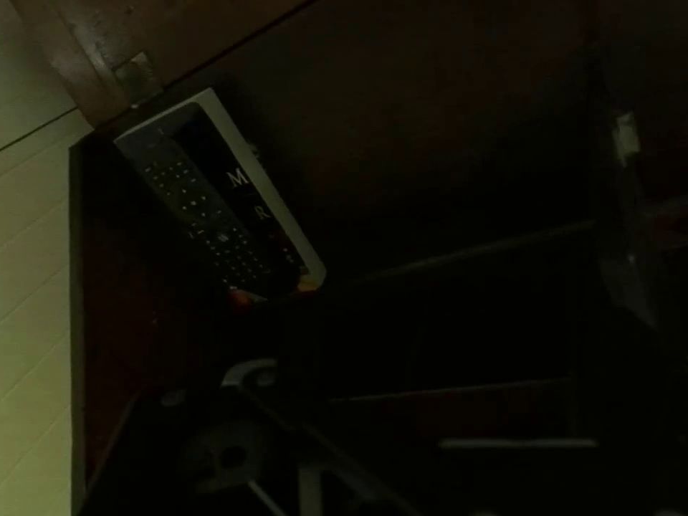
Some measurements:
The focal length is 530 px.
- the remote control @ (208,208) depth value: 17 in
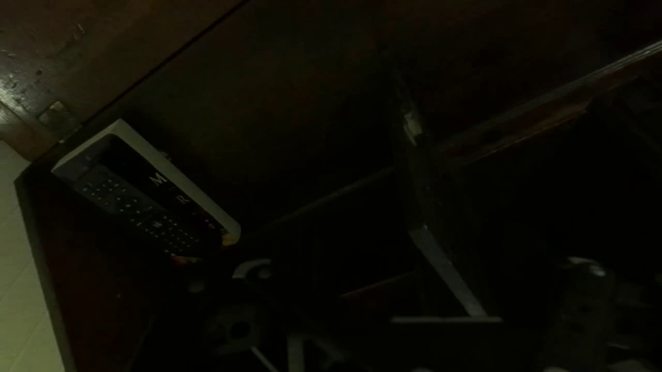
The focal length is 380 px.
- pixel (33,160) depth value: 17 in
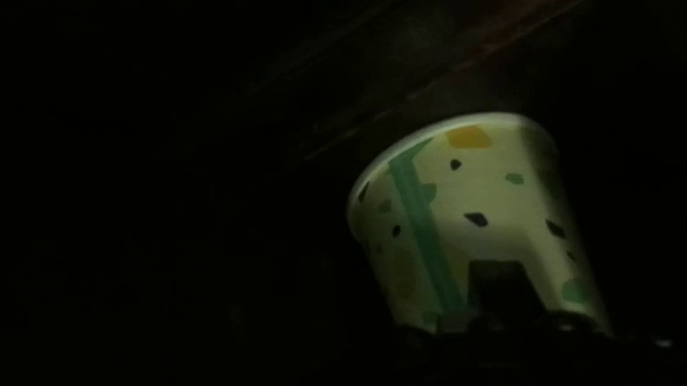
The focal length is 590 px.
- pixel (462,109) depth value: 8 in
